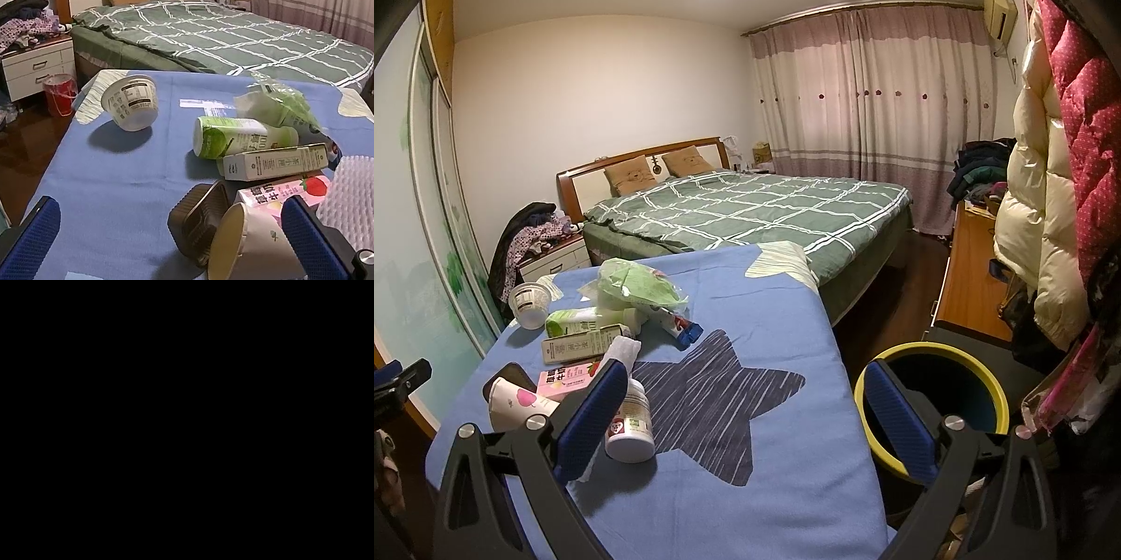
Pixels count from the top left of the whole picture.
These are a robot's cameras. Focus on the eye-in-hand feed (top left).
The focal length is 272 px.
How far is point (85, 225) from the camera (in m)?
0.28
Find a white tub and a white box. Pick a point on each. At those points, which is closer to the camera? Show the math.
White tub: pixel (130, 102), depth ≈ 38.7 cm
White box: pixel (275, 163), depth ≈ 28.1 cm
Depths: 28.1 < 38.7
Closer to the camera: white box
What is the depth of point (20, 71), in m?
1.74
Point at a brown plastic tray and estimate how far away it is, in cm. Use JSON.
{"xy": [198, 227], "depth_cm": 22.7}
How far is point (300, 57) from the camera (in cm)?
139.5
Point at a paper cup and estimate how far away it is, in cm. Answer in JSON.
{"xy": [251, 252], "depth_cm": 18.3}
